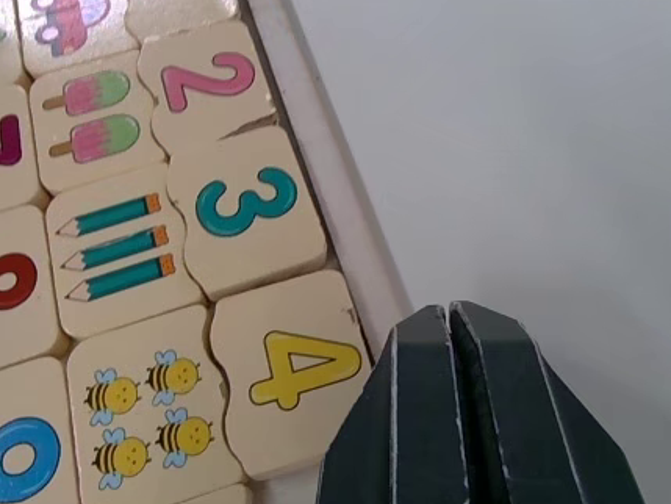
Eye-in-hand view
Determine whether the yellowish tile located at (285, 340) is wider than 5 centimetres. no
